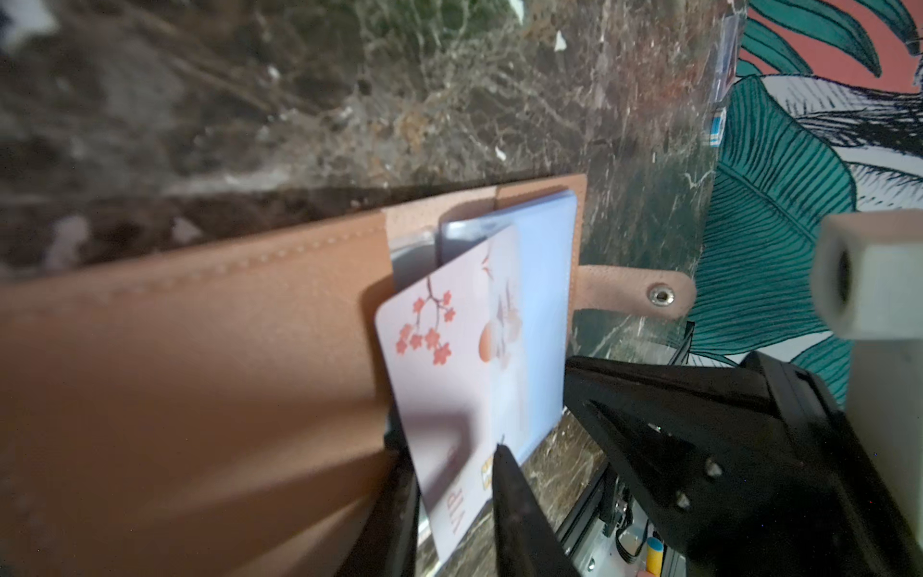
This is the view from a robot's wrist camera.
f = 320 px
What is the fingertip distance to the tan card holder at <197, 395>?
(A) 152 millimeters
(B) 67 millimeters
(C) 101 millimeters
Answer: (B)
